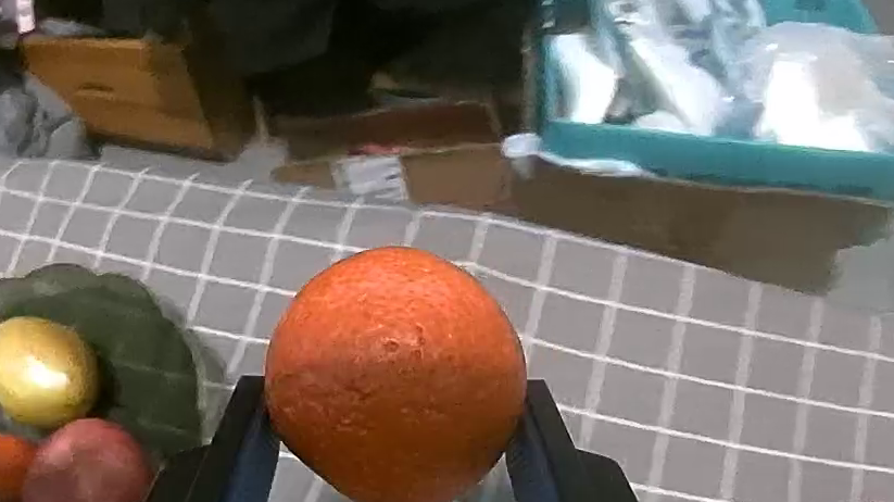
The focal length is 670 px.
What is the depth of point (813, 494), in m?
0.287
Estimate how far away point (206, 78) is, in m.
0.890
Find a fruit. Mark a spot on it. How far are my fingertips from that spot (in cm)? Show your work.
Where the fingertips would meet: at (395, 416), depth ≈ 12.9 cm
Fruit: at (397, 369), depth ≈ 9.6 cm
Ahead = object depth - fingertip depth = 9.6 - 12.9 = -3.3 cm
Right of the fingertips ≈ 0.0 cm
Down from the fingertips ≈ -1.6 cm
Total distance = √(ahead² + right² + down²) = √((-3.3)² + 0.0² + (-1.6)²) = 3.7 cm
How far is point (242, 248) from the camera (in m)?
0.408
